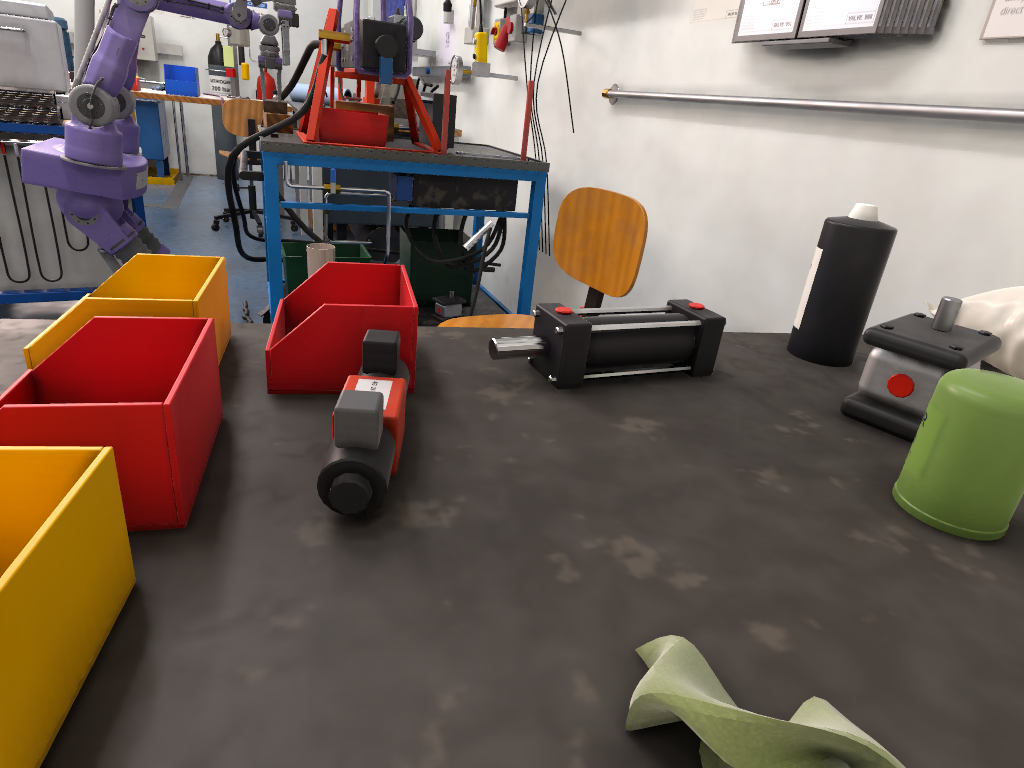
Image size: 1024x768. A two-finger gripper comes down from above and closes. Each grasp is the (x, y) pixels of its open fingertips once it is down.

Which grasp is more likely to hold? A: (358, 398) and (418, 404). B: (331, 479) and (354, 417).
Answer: B

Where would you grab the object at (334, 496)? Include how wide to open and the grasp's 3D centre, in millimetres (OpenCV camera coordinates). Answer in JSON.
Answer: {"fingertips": [[320, 424], [420, 428]], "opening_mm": 68, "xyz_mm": [-97, 30, 438]}

